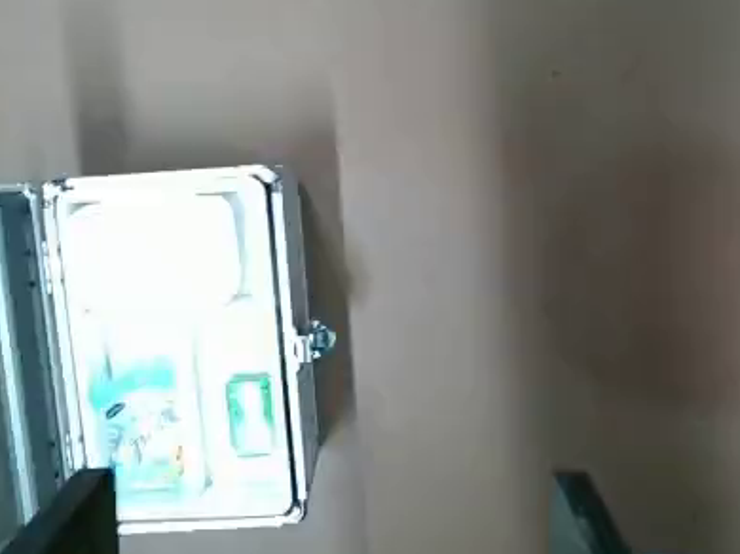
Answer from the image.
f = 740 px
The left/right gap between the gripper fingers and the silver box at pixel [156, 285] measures 15.0 cm left.
